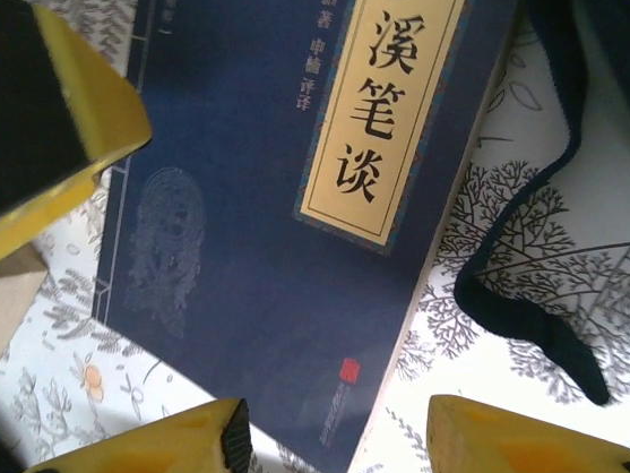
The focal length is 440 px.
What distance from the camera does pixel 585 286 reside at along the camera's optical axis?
114 millimetres

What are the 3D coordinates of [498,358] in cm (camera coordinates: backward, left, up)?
(-12.6, -5.4, -3.6)

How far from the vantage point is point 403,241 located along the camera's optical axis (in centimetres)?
12.6

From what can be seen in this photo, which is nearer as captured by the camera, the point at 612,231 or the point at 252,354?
the point at 612,231

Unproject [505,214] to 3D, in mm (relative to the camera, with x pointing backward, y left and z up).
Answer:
(-120, -53, 6)

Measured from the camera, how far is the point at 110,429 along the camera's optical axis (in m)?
0.21

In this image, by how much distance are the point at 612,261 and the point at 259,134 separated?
0.11m

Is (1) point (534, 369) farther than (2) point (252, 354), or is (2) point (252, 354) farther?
(2) point (252, 354)

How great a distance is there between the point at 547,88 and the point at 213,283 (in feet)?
0.40

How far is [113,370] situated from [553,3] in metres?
0.22

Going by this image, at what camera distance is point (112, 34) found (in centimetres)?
18.0

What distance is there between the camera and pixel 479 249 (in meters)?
0.12

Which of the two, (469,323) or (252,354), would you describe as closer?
(469,323)

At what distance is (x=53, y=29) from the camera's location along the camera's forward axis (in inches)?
3.88

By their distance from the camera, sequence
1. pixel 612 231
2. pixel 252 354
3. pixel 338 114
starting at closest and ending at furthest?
pixel 612 231, pixel 338 114, pixel 252 354

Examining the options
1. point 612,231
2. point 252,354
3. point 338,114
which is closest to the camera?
point 612,231

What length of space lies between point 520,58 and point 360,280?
0.246 feet

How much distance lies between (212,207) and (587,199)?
116 millimetres

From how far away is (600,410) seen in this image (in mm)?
115

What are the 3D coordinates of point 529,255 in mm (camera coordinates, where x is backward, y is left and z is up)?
(-120, -59, -5)

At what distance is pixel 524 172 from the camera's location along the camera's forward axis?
0.387ft

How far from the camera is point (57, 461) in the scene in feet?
0.22

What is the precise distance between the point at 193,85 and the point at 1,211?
0.278 ft
